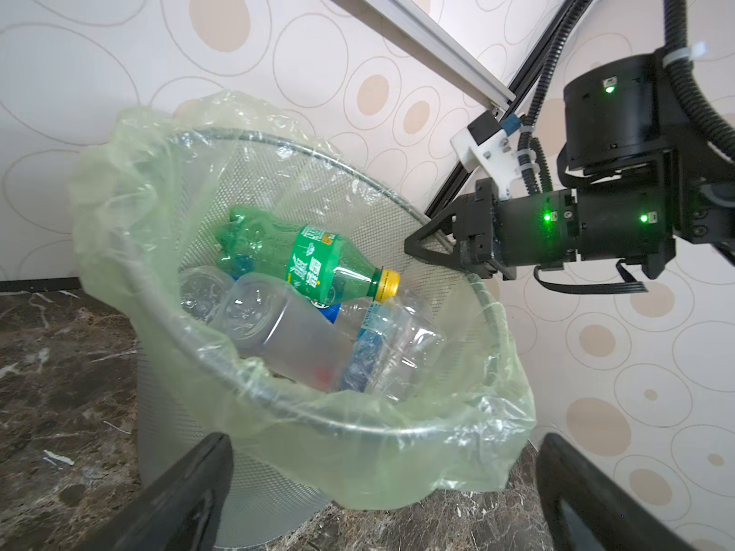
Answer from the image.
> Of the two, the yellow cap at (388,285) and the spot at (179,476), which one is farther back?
the yellow cap at (388,285)
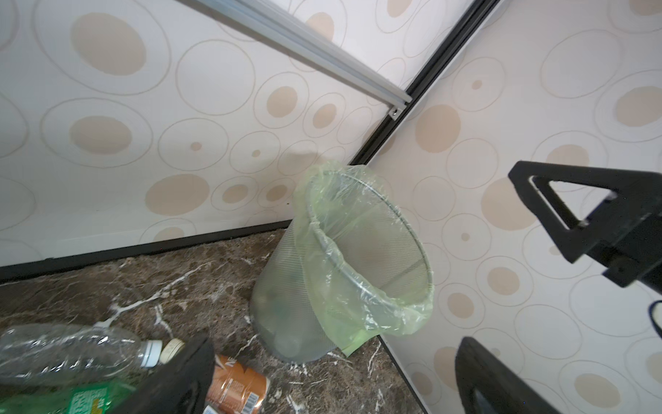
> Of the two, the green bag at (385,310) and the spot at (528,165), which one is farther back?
the green bag at (385,310)
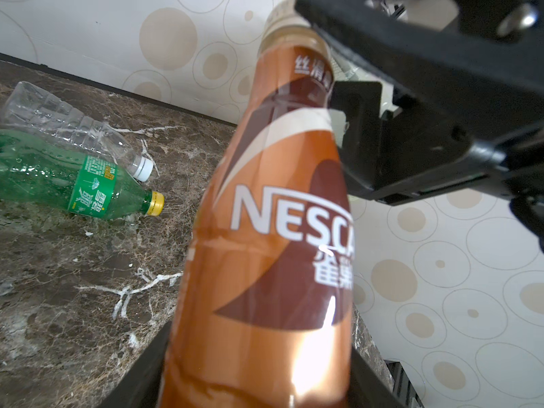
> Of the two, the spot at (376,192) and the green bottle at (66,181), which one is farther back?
the green bottle at (66,181)
